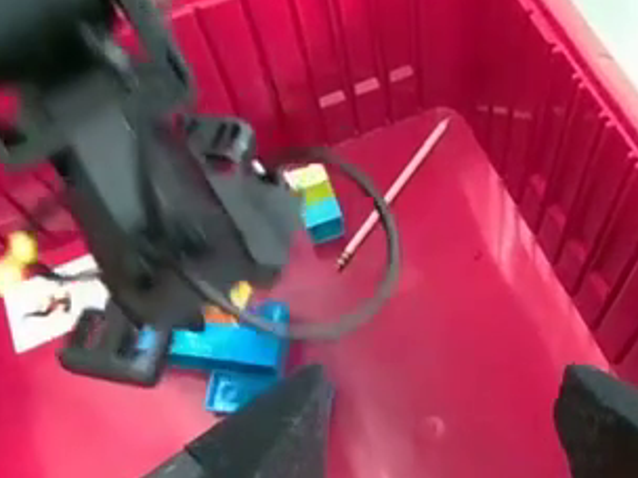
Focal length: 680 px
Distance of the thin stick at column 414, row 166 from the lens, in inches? 21.7
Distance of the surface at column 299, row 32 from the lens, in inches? 18.5
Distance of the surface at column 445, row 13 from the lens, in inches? 19.0
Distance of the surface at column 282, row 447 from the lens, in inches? 3.0
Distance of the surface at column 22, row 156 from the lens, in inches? 11.3
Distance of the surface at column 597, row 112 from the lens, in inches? 14.0
